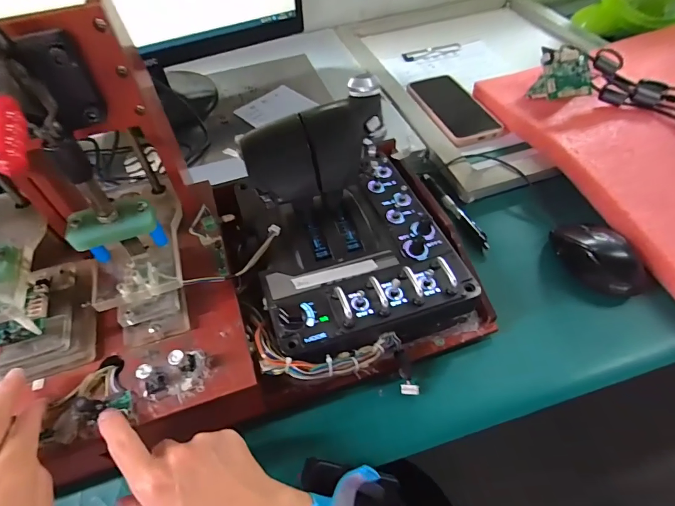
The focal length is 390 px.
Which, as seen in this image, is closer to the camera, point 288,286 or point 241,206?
point 288,286

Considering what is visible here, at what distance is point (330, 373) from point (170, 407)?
0.403ft

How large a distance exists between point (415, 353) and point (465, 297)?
2.84 inches

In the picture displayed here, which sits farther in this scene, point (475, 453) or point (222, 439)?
point (475, 453)

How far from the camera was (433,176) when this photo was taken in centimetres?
52.6

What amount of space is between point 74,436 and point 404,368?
26.4cm

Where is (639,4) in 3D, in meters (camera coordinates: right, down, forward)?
(0.576, -0.475, 0.783)

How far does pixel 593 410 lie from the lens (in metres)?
1.024

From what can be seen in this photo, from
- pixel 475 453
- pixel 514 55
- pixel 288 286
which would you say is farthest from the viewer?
pixel 475 453

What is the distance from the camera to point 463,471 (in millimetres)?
1378

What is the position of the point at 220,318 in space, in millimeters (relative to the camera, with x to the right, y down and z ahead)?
(-100, 56, 321)

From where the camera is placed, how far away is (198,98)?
630mm

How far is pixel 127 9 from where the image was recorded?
51.6 cm

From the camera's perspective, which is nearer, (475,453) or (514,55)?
(514,55)

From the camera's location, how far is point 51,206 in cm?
31.2

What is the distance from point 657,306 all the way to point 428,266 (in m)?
0.253

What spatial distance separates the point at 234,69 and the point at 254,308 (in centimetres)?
54.4

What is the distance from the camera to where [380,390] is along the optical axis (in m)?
0.359

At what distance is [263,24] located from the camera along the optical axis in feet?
2.013

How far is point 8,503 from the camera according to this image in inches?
7.89

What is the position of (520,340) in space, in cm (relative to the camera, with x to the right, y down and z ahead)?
(18.2, 8.8, 39.4)

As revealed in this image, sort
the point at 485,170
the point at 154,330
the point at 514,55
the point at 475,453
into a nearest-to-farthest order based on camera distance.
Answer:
the point at 154,330
the point at 485,170
the point at 514,55
the point at 475,453

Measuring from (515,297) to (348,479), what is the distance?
27.6cm
